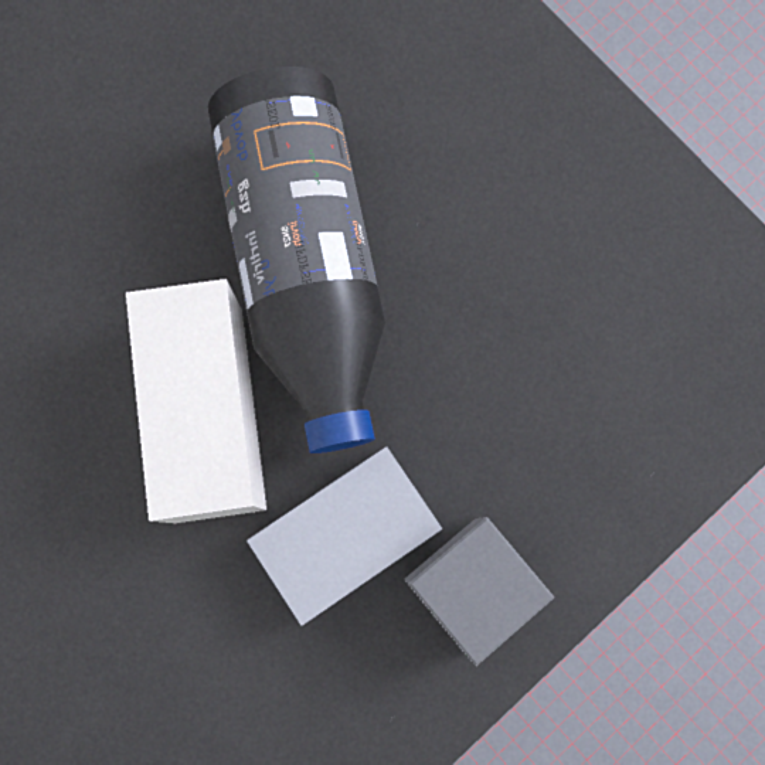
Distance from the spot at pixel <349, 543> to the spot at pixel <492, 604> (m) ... 0.070
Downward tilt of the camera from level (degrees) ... 80
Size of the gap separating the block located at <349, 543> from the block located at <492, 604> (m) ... 0.007
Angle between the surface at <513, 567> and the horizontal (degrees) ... 1
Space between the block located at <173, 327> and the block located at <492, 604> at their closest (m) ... 0.073
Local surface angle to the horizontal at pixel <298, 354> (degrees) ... 38
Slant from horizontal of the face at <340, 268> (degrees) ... 29
